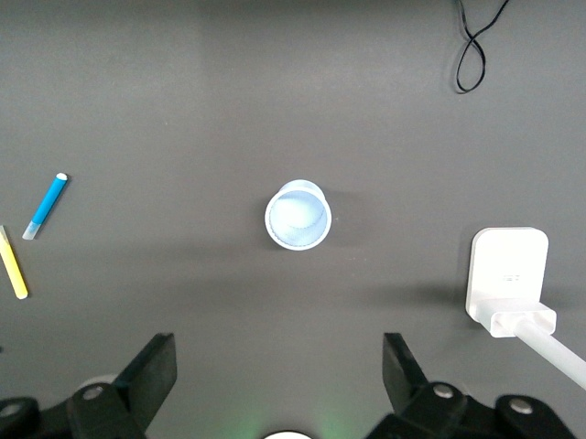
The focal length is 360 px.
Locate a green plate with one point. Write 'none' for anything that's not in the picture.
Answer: none
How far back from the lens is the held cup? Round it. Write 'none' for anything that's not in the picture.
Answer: none
